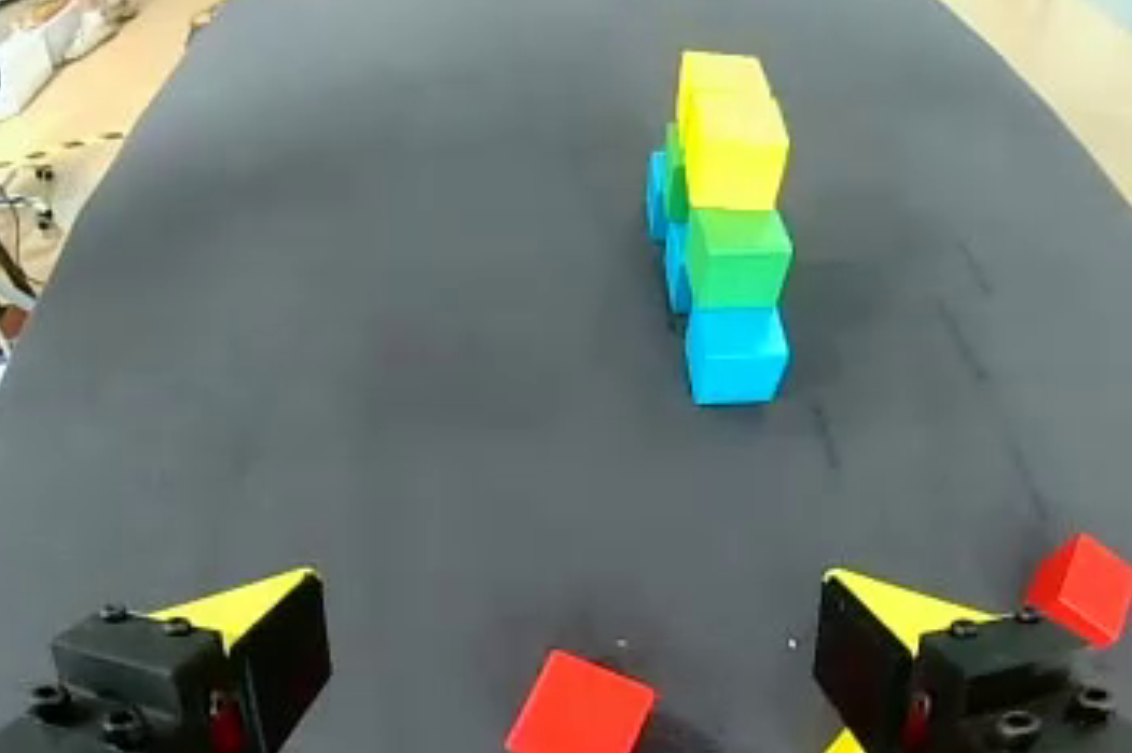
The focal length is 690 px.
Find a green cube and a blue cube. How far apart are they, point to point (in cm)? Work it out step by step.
Green cube: pixel (739, 250), depth ≈ 22.3 cm
Blue cube: pixel (739, 350), depth ≈ 23.5 cm
Offset in the image plane ≈ 3.4 cm
Depth offset = 23.5 − 22.3 = 1.2 cm
Distance = √(offset in the image plane² + depth offset²) = √(3.4² + 1.2²) = 3.6 cm
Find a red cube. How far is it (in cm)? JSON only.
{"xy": [580, 722], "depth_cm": 15.6}
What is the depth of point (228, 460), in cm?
23.4
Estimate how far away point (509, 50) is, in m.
0.428
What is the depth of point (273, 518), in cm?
22.0
